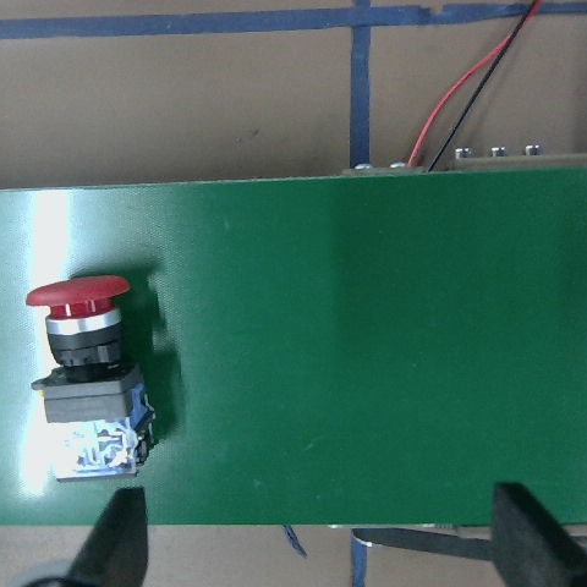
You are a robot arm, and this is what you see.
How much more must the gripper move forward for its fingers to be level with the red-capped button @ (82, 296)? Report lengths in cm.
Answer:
7.2
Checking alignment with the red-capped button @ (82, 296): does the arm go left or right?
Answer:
left
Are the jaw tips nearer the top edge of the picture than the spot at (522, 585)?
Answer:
yes
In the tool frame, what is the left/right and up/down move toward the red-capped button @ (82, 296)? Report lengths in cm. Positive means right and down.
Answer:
-8.8, -4.9
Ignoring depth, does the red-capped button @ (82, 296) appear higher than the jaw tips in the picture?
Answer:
yes
